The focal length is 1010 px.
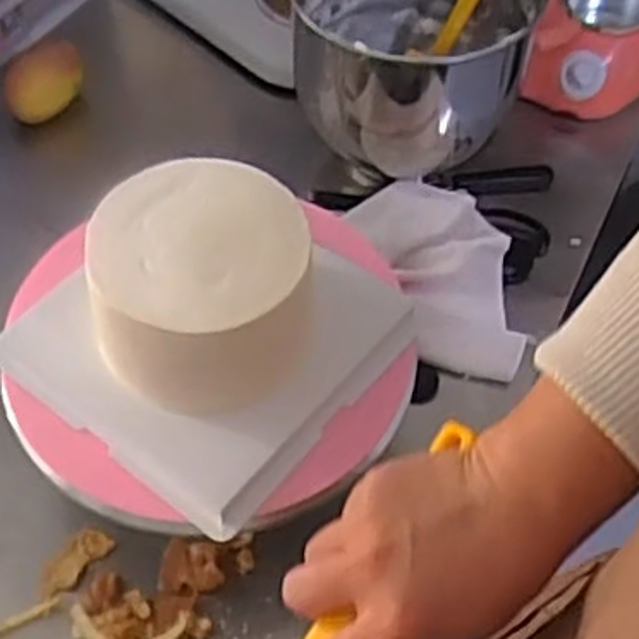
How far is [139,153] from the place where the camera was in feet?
3.50

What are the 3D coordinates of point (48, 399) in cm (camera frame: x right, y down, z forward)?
(-18.5, 5.4, 68.7)

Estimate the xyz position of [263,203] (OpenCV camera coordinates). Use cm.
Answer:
(-3.6, -7.6, 65.8)

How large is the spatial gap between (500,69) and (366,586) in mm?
648

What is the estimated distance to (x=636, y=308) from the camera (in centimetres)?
43.6

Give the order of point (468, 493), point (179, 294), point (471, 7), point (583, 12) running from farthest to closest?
1. point (583, 12)
2. point (471, 7)
3. point (179, 294)
4. point (468, 493)

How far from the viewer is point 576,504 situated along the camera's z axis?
0.43m

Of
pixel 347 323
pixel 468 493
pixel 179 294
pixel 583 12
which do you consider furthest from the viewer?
pixel 583 12

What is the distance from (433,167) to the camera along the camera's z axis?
911 millimetres

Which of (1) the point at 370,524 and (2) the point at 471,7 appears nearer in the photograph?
(1) the point at 370,524

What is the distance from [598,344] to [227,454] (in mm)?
302

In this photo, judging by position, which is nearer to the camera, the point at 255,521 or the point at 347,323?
the point at 255,521

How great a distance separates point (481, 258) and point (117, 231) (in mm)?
372

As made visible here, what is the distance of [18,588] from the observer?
2.425ft

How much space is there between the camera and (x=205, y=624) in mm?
717

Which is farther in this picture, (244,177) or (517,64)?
(517,64)

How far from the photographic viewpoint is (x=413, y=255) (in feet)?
2.91

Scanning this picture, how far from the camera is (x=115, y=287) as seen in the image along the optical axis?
24.16 inches

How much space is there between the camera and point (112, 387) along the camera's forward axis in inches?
26.72

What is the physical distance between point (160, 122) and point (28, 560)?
1.743ft

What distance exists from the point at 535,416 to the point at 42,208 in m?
0.64

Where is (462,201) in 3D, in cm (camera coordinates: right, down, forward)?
(13.0, -10.7, 91.7)

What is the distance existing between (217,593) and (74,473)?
0.490ft
